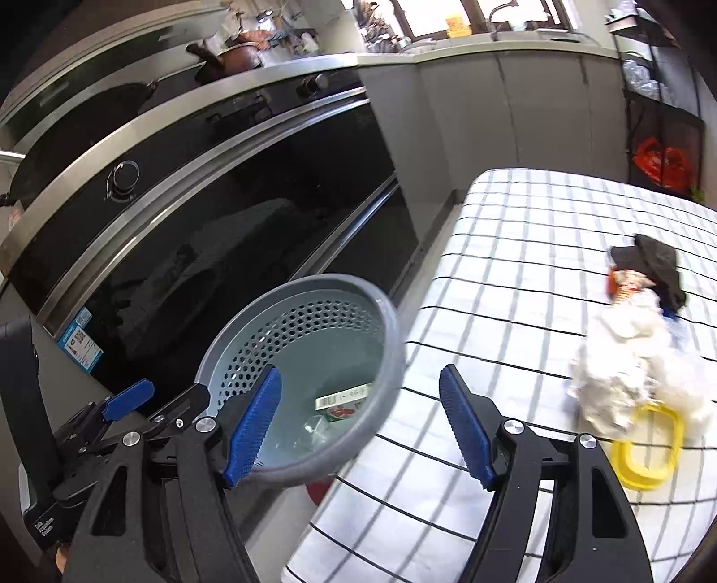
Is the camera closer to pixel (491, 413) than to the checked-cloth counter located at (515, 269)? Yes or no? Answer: yes
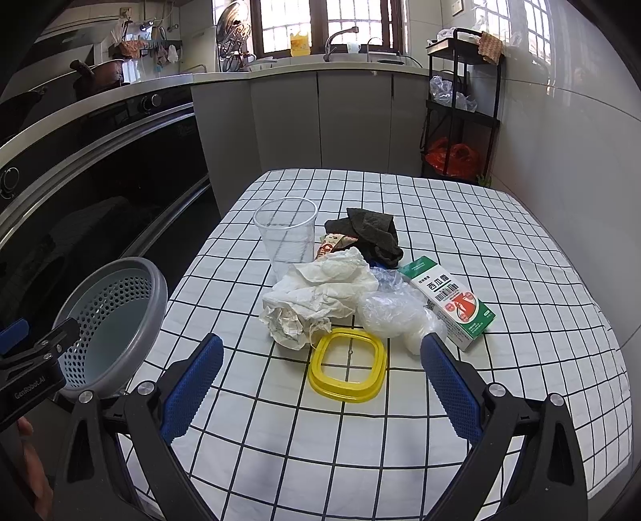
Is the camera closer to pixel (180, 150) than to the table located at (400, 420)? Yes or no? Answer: no
